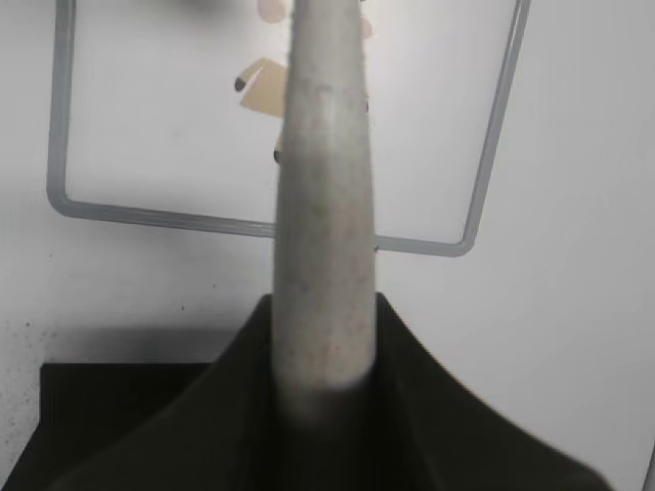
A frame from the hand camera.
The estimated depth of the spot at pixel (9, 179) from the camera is 24.2 centimeters.
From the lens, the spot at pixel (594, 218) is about 30.7 centimeters away.
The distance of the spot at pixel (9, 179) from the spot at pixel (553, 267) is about 30.2 centimeters.
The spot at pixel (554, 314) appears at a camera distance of 31.8 centimeters.
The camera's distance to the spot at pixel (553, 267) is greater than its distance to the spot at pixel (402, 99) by 4.6 centimeters.
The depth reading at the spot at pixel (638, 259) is 32.0 centimeters.
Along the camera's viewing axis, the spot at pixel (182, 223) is 25.8 centimeters out.
